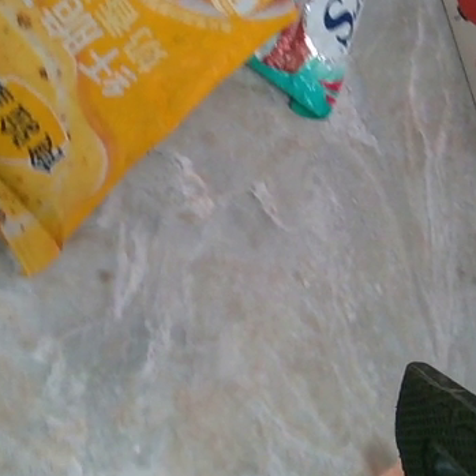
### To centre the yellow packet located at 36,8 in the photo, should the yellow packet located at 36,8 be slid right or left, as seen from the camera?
right

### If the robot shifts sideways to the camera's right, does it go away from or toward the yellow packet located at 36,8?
away from

